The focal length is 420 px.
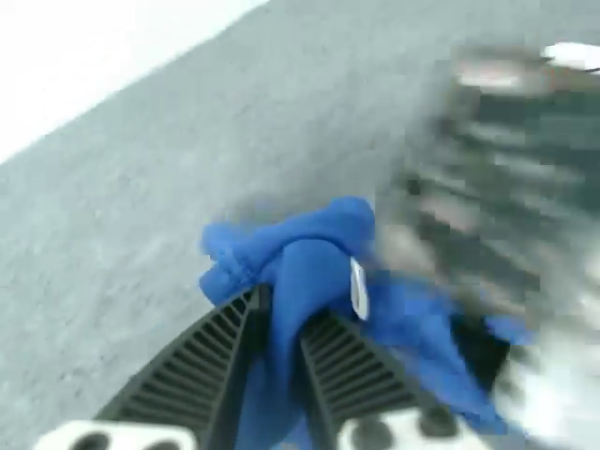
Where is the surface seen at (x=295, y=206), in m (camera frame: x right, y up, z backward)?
(-0.002, 0.017, -0.352)

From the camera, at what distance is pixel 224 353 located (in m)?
0.10

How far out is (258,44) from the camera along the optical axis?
1.390ft

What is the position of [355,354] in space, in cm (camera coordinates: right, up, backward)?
(1.3, -2.9, -9.7)

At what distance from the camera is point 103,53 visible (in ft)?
1.25

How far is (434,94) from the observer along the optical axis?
0.39 m

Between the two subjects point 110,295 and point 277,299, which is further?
point 110,295

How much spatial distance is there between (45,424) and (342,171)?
0.960 ft

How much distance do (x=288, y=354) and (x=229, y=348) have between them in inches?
0.75

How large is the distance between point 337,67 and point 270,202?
0.506 ft

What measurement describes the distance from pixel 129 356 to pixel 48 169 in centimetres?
19.1

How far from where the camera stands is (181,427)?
0.254 feet

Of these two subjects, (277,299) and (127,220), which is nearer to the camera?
(277,299)

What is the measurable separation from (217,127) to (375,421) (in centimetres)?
34.8

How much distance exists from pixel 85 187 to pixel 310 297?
1.057 feet

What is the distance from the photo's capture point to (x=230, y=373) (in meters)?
0.09

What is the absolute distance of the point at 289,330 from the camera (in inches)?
4.49

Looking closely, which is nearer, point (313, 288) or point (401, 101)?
point (313, 288)

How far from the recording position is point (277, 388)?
0.393 ft

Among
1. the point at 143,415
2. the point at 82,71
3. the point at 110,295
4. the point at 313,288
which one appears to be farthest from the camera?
the point at 82,71

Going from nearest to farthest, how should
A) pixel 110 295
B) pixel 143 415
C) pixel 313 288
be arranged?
1. pixel 143 415
2. pixel 313 288
3. pixel 110 295

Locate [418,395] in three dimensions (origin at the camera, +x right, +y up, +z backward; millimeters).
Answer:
(23, -33, -82)

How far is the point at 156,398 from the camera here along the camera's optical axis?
0.273ft
